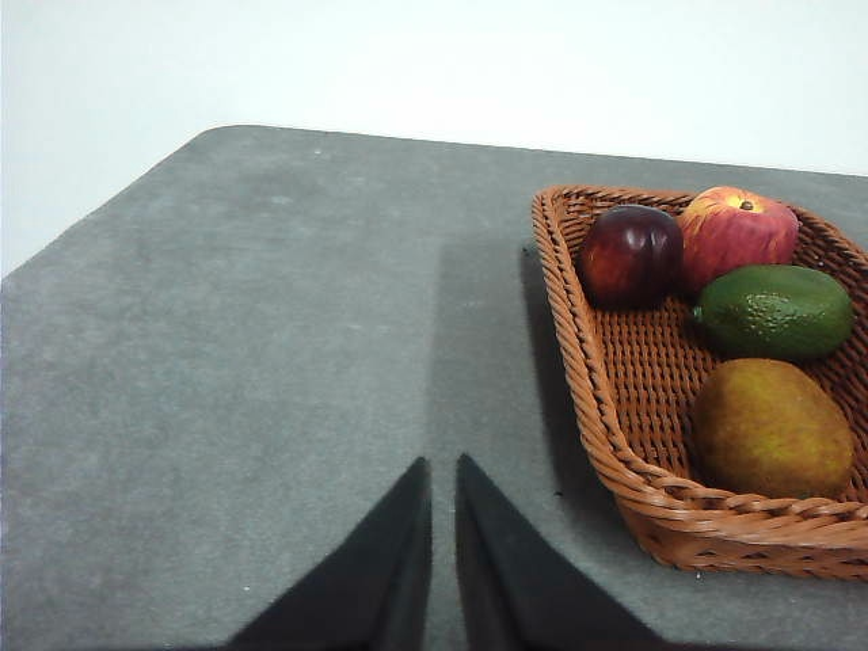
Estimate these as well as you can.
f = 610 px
| the dark purple fruit at (x=629, y=257) width (real) | 0.061 meters. |
| sensor-to-red apple at (x=734, y=232) distance | 0.360 meters. |
